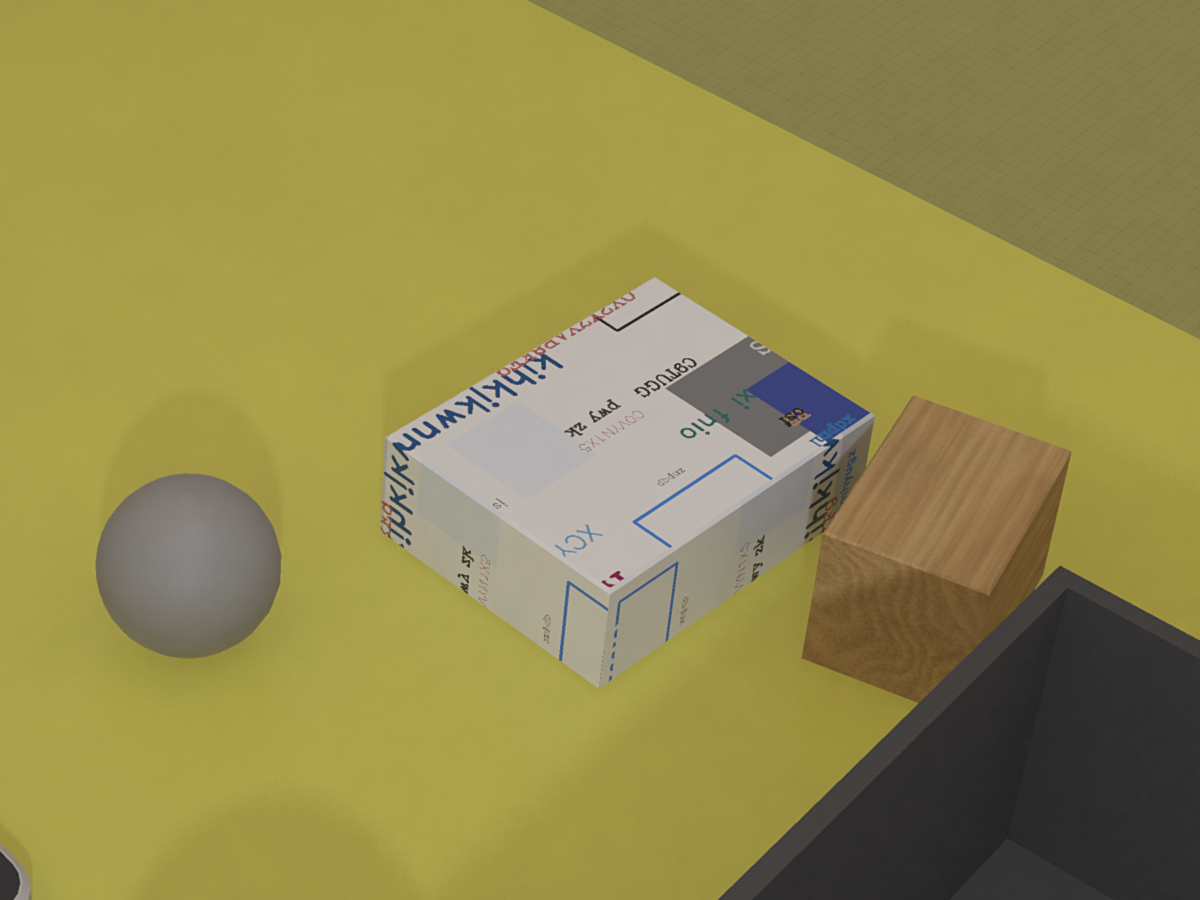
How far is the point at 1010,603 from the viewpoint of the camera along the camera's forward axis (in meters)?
0.709

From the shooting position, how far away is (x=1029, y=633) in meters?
0.619

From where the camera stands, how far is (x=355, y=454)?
0.753 meters

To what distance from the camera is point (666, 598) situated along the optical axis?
2.302 ft

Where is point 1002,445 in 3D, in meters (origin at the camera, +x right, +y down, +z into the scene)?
(0.090, -0.001, 0.715)

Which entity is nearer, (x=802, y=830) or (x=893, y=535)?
(x=802, y=830)

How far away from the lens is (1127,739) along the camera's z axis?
636 mm

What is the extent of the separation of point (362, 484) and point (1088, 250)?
4.479ft

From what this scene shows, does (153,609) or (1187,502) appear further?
(1187,502)

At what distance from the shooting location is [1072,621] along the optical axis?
62.9 cm

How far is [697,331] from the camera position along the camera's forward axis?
29.57 inches

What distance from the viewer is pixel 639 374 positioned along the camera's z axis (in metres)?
0.737

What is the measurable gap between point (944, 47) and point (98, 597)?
158.3 centimetres

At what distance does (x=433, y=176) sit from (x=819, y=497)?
0.165m

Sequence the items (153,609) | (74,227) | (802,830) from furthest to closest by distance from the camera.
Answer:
1. (74,227)
2. (153,609)
3. (802,830)

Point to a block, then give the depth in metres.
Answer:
[932, 548], 0.686 metres

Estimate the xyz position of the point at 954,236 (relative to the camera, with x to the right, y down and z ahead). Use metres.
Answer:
(0.093, -0.056, 0.839)

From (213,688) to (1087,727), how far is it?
0.188 meters
